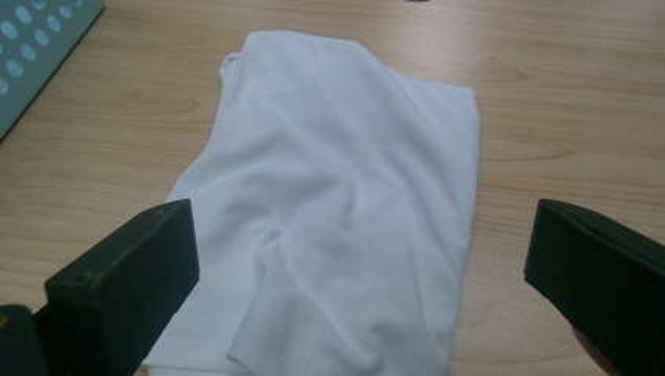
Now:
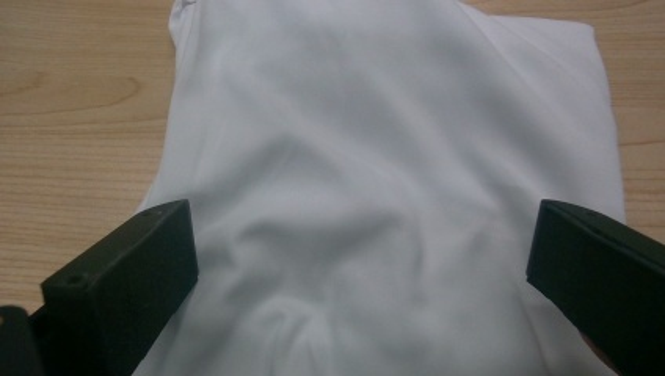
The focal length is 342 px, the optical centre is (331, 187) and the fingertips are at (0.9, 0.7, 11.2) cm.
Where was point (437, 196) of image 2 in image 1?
[366, 173]
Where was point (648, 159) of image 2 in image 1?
[503, 169]
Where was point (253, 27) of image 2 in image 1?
[270, 74]
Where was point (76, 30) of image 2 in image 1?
[161, 70]
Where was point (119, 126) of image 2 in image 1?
[182, 125]
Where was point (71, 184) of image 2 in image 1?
[149, 155]
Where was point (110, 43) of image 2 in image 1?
[182, 78]
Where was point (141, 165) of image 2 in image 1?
[193, 148]
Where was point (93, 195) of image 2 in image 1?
[162, 162]
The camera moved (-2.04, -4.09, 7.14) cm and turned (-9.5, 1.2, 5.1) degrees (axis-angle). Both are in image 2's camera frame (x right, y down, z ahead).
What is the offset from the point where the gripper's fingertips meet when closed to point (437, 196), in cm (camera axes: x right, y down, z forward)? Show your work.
Same point in image 1: (366, 173)
Lens distortion: small
Corrected for the turn = (366, 173) rotated by (9.5, -1.2, -5.1) degrees = (355, 113)
Shift in y = 113 - 196 = -83 px
Pixels from centre = 113 - 187 = -74 px
Depth = (focal length · move down - pixels from centre · move ahead) / shift = (342 · (-4.09) - (-74) · 7.14) / (-83) = (-1398.78 - (-528.36)) / (-83) = -870.42 / (-83) = 10.5 cm
Right of the camera = (x - centre x) · depth / focal length = (437 - 331) · 10.5 / 342 = 3.3 cm
Down from the camera = (y - centre y) · depth / focal length = (196 - 187) · 10.5 / 342 = 0.3 cm
From the fingertips = (right, down, depth) - fingertips = (3.3, 0.3, 10.5) - (0.9, 0.7, 11.2) = (2.4, -0.4, -0.7) cm
Is that point where the fingertips would close? maybe
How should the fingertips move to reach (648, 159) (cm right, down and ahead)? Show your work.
Same point in image 1: (503, 169)
Lens distortion: small
Corrected for the turn = (503, 169) rotated by (9.5, -1.2, -5.1) degrees = (494, 96)
Shift in x = 494 - 648 = -154 px
Pixels from centre = 494 - 331 = 163 px
Depth = (focal length · move right - pixels from centre · move ahead) / shift = (342 · (-2.04) - 163 · 7.14) / (-154) = (-697.68 - 1163.82) / (-154) = -1861.5 / (-154) = 12.1 cm
Right of the camera = (x - centre x) · depth / focal length = (648 - 331) · 12.1 / 342 = 11.2 cm
Down from the camera = (y - centre y) · depth / focal length = (159 - 187) · 12.1 / 342 = -1.0 cm
From the fingertips = (right, down, depth) - fingertips = (11.2, -1.0, 12.1) - (0.9, 0.7, 11.2) = (10.3, -1.7, 0.9) cm
Is that point where the fingertips would close? no
